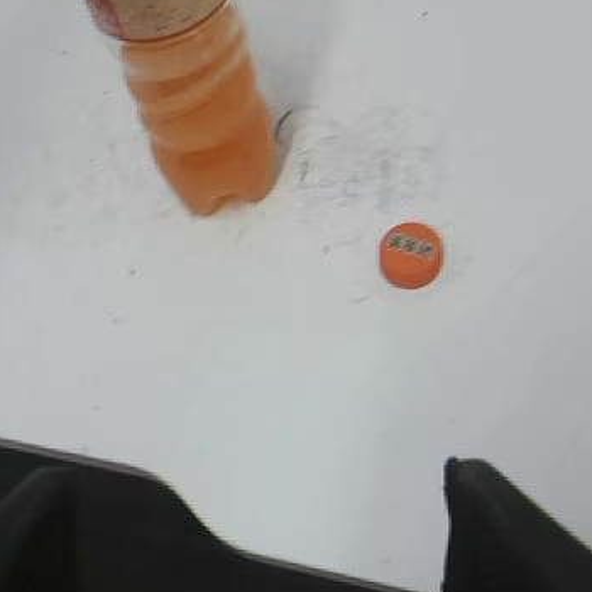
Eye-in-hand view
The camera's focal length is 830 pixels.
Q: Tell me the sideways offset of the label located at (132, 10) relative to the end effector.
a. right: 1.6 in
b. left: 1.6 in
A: b.
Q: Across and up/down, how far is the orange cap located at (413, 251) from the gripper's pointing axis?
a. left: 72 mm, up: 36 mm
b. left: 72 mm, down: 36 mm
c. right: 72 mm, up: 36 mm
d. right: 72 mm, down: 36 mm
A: d.
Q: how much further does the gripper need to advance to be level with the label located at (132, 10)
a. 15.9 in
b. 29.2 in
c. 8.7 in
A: c.
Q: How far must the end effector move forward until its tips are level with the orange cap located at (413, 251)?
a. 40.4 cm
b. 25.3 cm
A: b.
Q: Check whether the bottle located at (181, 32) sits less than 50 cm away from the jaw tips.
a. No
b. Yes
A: b.
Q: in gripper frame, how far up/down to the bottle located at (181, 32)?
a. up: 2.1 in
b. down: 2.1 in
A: a.
